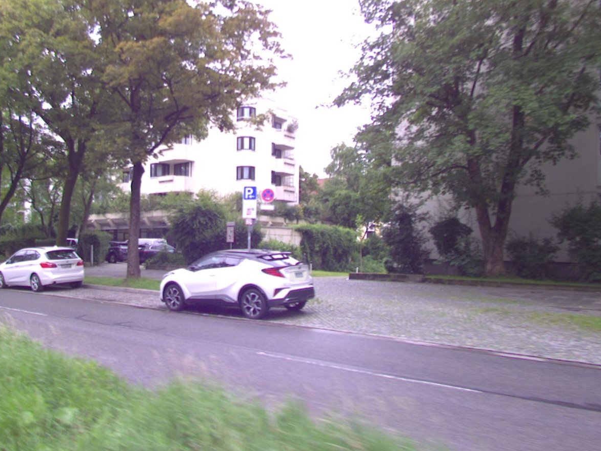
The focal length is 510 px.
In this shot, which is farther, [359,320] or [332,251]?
[332,251]

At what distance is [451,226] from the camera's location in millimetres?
21879

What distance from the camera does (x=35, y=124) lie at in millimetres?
30728

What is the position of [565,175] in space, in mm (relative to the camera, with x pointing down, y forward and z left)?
(-1895, 22041, -10330)

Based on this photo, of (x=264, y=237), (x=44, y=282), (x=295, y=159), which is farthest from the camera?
(x=295, y=159)

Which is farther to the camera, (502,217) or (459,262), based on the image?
(502,217)

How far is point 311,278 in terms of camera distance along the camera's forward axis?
1206 cm

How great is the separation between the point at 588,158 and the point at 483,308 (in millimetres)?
11903

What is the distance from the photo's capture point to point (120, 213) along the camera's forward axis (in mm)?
44203

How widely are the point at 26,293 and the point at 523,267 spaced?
18579 mm

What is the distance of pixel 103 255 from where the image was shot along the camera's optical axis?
3402 cm

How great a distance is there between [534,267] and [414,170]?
5.52m

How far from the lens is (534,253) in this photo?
20.1 m

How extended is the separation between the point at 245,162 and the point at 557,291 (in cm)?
3570

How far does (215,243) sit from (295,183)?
108ft

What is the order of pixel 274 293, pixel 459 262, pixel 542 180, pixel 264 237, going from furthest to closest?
pixel 264 237
pixel 542 180
pixel 459 262
pixel 274 293

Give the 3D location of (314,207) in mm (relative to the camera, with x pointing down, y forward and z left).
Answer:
(-1980, 57336, -1290)

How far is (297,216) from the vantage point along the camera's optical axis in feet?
175

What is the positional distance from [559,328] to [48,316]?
34.0 feet

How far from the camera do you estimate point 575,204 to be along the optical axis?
21.8m

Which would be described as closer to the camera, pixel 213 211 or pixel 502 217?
pixel 502 217

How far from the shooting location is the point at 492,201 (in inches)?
741

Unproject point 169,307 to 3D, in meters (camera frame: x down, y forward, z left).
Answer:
(2.06, 12.82, 3.38)
